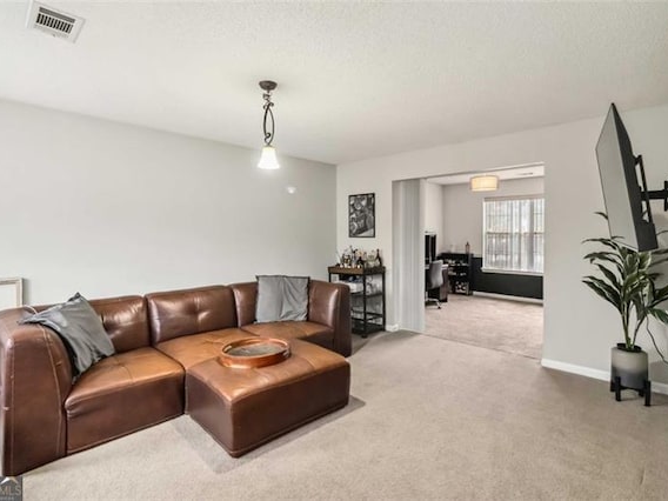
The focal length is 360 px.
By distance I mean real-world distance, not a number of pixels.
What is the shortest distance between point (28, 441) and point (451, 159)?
452 cm

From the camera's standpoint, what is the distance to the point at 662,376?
10.2 ft

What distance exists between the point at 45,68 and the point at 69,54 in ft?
1.15

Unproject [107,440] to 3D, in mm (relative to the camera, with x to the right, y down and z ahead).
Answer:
(-1486, 1245, 2315)

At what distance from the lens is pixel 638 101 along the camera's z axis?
301cm

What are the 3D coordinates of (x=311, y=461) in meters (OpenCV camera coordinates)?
(-0.14, 1.26, 2.14)

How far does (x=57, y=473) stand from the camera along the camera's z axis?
2.02m

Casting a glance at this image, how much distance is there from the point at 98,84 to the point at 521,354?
4.78 metres

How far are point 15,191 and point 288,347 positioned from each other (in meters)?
2.58

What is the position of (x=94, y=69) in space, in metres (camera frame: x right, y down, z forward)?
(-1.59, -1.20, 2.34)

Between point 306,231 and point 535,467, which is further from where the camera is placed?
point 306,231

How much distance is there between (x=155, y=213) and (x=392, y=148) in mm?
2905

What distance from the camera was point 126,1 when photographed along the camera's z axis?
167cm

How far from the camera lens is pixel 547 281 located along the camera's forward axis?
3715mm

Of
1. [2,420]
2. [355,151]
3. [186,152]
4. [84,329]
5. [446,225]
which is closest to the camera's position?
[2,420]

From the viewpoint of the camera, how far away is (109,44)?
203 cm

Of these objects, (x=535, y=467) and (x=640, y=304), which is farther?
(x=640, y=304)

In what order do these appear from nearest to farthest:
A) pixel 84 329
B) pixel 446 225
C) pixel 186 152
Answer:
pixel 84 329 → pixel 186 152 → pixel 446 225

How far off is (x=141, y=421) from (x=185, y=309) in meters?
1.13

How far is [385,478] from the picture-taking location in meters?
2.00

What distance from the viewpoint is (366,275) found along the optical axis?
4.90 meters

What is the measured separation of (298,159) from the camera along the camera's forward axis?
5.04 m
